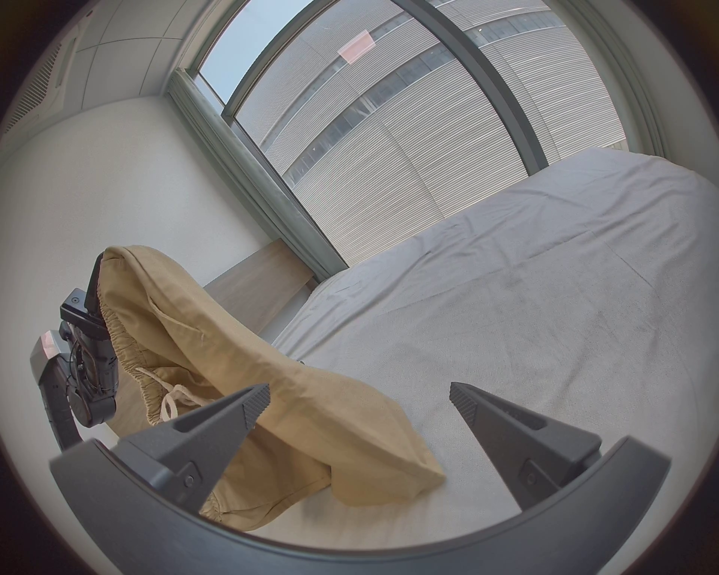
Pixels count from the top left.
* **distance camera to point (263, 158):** 1.199 m
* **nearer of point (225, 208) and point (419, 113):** point (419, 113)
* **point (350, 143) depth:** 1.000 m
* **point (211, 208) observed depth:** 1.083 m
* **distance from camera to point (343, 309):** 0.776 m
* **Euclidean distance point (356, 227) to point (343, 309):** 0.698 m
